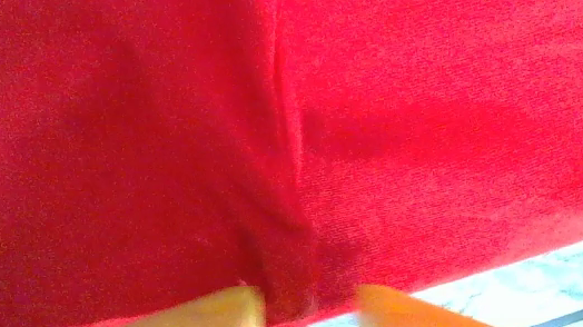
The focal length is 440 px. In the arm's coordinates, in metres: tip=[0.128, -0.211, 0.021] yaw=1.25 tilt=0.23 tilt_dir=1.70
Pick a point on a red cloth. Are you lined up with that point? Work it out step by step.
Red cloth: pixel (303, 89)
Spot straight below the gripper: (304, 301)
Error right in the picture ≈ 0.001 m
Error up in the picture ≈ 0.046 m
Picture right, in the arm's axes = (cos(yaw), sin(yaw)) = (cos(1.25), sin(1.25)) = (0.315, 0.949)
Picture up, in the arm's axes = (-sin(yaw), cos(yaw)) = (-0.949, 0.315)
Move = error right * picture right + error up * picture up = 0.001 * (0.315, 0.949) + 0.046 * (-0.949, 0.315) = (-0.043, 0.015) m
Target = tip + move = (0.128, -0.211) + (-0.043, 0.015) = (0.085, -0.196) m
Distance to move = sqrt((-0.043)^2 + 0.015^2) = 0.046 m
Lined up (within 0.02 m)? 0.046 >= 0.02, so no
